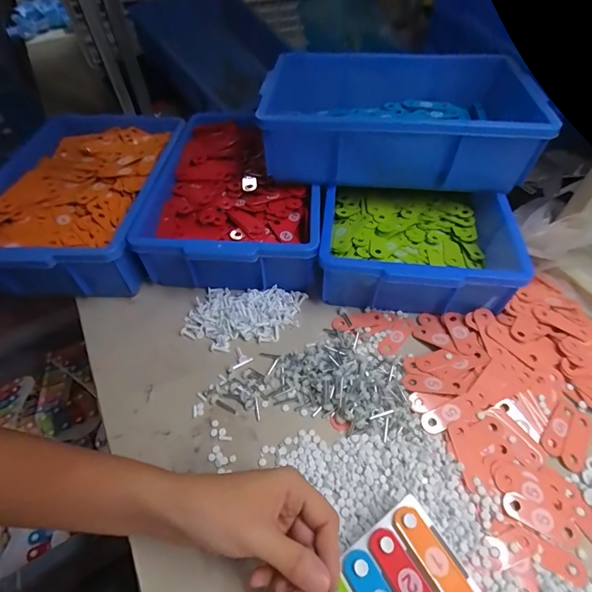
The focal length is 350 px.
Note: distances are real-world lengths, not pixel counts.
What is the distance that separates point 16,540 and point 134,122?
824 mm

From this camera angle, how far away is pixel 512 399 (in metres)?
0.388

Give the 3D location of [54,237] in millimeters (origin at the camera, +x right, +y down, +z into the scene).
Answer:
(-336, -82, 486)

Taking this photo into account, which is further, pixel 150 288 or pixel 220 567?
pixel 150 288

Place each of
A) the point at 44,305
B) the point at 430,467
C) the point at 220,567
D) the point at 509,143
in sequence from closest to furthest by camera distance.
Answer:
the point at 220,567 < the point at 430,467 < the point at 509,143 < the point at 44,305

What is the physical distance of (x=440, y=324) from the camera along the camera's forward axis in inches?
18.21

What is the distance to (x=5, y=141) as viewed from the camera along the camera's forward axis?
0.693m

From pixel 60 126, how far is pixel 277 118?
0.418 meters

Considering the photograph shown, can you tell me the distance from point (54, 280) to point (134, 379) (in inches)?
6.81

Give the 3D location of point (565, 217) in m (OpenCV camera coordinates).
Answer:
(0.346, -0.101, 0.448)

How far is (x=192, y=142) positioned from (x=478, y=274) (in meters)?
0.479

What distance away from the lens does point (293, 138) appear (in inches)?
17.69

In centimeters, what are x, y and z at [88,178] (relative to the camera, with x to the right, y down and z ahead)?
(-31.9, -18.0, 53.8)

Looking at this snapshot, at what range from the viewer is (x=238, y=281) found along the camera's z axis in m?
0.500

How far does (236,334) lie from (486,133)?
395 mm

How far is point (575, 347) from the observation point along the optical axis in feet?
1.379

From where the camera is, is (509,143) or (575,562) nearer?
(575,562)

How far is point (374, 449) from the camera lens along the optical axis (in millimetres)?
370

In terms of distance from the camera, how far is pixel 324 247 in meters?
0.427

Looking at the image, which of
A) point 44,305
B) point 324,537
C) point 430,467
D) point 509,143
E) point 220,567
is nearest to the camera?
point 324,537

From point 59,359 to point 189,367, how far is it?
67.7cm

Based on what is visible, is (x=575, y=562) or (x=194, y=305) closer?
(x=575, y=562)

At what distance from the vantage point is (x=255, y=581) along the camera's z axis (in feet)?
0.847
